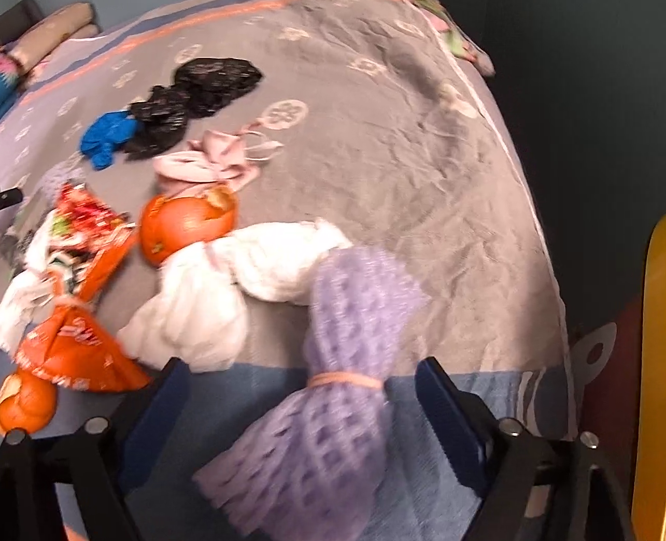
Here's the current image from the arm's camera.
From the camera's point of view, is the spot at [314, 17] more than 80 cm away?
No
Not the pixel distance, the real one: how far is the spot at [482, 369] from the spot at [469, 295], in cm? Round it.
About 4 cm
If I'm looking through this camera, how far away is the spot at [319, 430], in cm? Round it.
About 10 cm
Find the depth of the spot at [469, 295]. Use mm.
About 156 mm
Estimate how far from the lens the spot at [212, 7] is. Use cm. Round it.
About 48 cm
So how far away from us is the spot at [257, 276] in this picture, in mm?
About 158 mm
